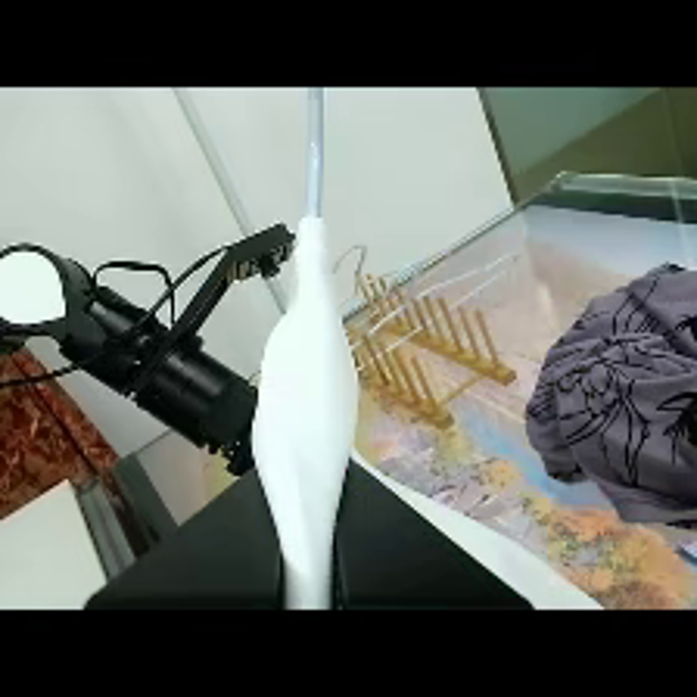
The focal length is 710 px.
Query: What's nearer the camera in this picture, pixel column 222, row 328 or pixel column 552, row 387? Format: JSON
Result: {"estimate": "pixel column 552, row 387"}
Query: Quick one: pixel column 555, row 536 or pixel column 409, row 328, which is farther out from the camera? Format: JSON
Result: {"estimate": "pixel column 409, row 328"}
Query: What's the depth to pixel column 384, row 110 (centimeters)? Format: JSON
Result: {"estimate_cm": 130.3}
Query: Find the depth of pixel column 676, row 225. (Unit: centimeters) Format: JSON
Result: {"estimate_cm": 112.0}
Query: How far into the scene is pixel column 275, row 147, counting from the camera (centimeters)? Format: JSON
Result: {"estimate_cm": 124.7}
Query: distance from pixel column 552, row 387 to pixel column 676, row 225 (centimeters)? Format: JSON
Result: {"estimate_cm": 57.8}
